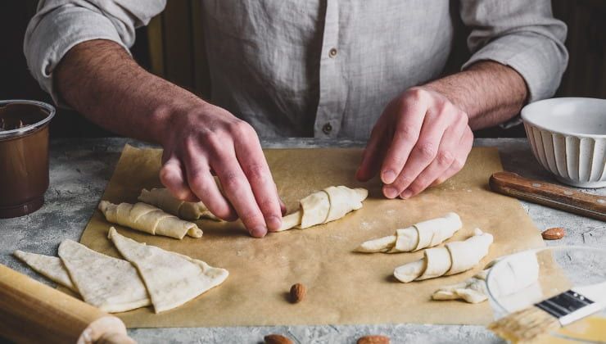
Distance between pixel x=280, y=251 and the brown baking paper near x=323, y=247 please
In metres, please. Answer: 0.042
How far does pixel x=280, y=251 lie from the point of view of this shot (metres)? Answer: 0.959
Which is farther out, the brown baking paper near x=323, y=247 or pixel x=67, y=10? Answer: pixel x=67, y=10
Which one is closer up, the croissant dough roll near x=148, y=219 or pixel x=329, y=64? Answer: croissant dough roll near x=148, y=219
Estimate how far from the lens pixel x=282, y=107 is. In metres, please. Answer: 1.329
